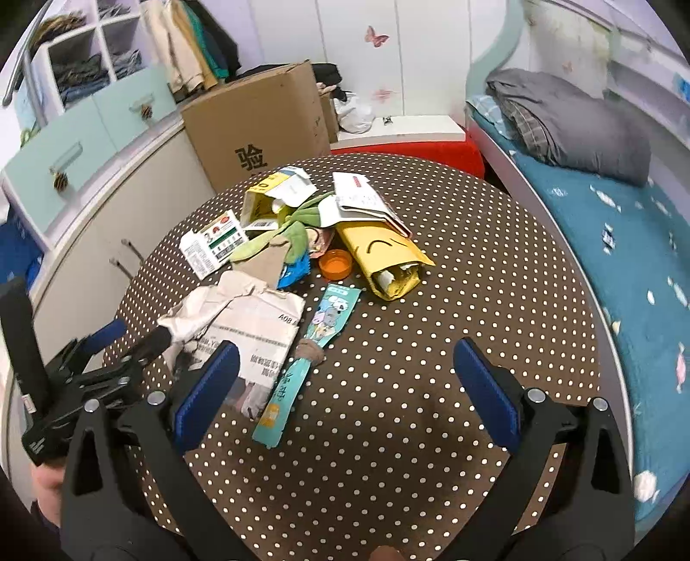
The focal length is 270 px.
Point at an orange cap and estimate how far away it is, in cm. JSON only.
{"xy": [335, 264], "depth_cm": 24.6}
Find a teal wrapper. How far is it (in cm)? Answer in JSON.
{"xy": [293, 382], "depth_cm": 16.3}
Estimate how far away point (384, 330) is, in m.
0.205
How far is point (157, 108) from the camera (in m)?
0.670
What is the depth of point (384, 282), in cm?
19.1
